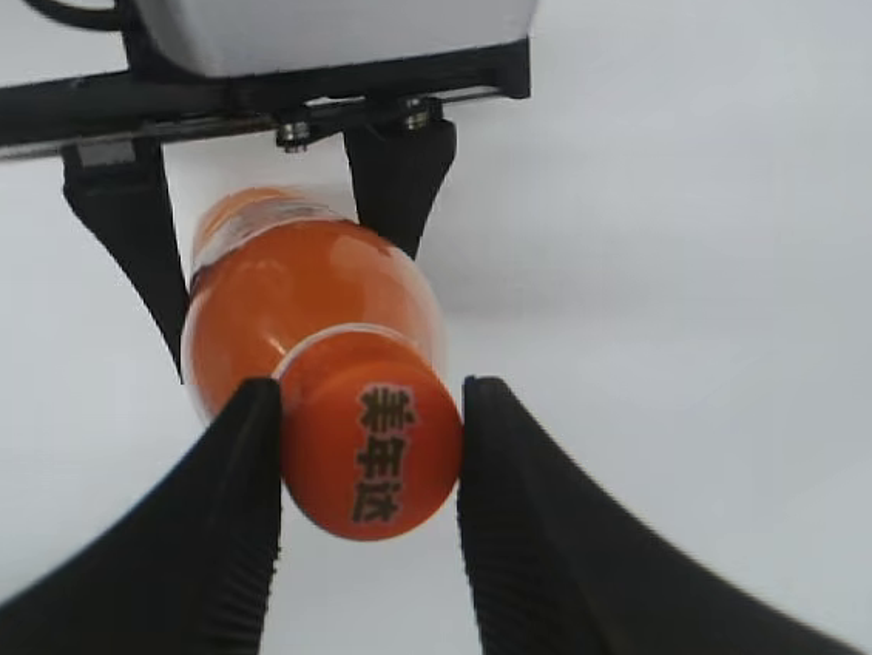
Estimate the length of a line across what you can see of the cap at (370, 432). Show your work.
True span ≈ 3.2 cm
Edge pixels: (369, 332), (373, 539)
Span in the image = √((373 − 369)² + (539 − 332)²) = 207 px
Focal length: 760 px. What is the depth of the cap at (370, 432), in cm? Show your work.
Depth = focal length × true span ÷ span in the image = 760 × 3.2 ÷ 207 = 11.7 cm
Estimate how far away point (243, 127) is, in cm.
20.7
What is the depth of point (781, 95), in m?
0.393
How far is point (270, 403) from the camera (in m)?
0.109
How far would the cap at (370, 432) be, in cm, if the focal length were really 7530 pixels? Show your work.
Depth = focal length × true span ÷ span in the image = 7530 × 3.2 ÷ 207 = 116.4 cm
